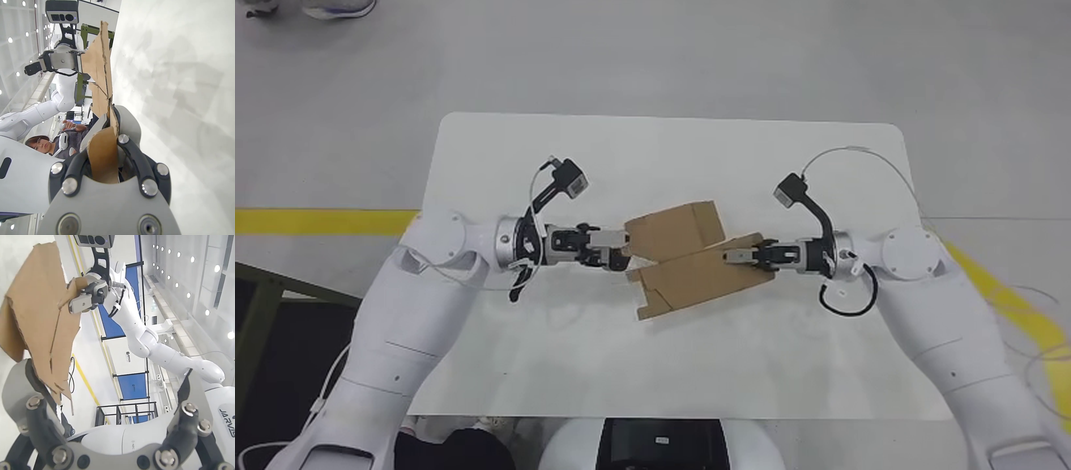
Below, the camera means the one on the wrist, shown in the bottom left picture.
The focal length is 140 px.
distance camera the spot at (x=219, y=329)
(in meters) 4.478
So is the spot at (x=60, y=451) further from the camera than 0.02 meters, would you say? Yes.
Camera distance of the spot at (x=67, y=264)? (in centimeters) 223.2
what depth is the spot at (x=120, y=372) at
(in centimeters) 434.9
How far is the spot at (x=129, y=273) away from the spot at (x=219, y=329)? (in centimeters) 357.1
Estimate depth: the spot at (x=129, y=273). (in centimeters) 273.2
